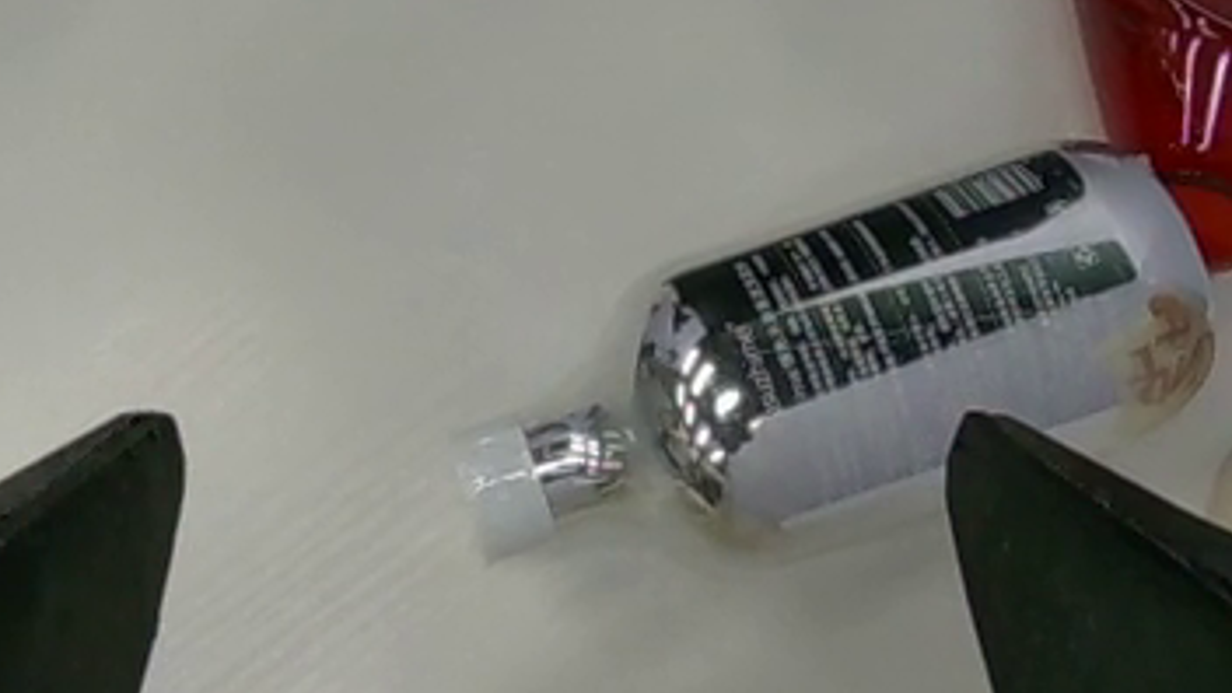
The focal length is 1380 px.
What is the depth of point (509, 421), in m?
0.355
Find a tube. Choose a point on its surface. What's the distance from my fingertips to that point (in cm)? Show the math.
Where the fingertips would meet: pixel (557, 449), depth ≈ 14.9 cm
Tube: pixel (929, 334), depth ≈ 29.3 cm
Ahead = object depth - fingertip depth = 29.3 - 14.9 = 14.4 cm
Right of the fingertips ≈ 7.8 cm
Down from the fingertips ≈ -0.6 cm
Total distance = √(ahead² + right² + down²) = √(14.4² + 7.8² + (-0.6)²) = 16.4 cm
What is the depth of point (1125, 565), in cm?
10.2
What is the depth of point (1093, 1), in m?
0.354
